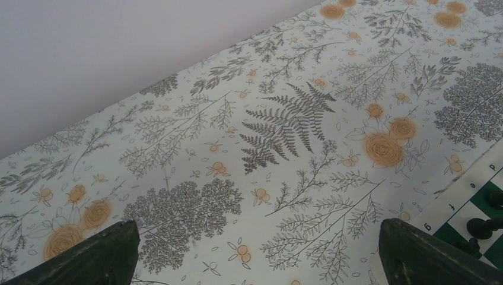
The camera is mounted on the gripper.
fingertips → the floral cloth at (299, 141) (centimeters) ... 22.5
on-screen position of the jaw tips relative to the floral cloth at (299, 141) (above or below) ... below
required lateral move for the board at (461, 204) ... right
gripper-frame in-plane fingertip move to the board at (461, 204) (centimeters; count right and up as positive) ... [21.2, -9.8]
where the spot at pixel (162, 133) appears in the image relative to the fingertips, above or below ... above
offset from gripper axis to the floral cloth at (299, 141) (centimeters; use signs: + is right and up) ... [5.2, -5.9]
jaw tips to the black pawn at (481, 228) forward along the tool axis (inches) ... 4.5
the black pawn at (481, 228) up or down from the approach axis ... down
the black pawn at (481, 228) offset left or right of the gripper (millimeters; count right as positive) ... 213
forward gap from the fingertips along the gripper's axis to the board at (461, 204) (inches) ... 5.6
